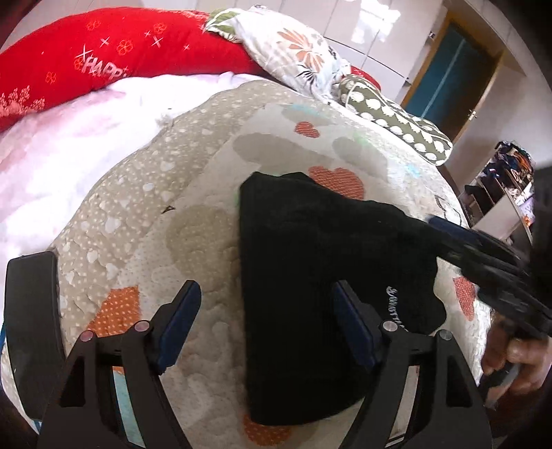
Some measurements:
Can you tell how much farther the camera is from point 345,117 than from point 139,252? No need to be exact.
Point 345,117 is farther by 31 centimetres.
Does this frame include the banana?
Nope.
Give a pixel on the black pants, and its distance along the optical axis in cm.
311,242, 15 centimetres
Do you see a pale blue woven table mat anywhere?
Nope.
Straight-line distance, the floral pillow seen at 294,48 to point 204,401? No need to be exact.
They're about 66 centimetres apart.
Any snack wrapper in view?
Nope.
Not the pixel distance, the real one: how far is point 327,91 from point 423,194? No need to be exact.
I'd say 40 centimetres.
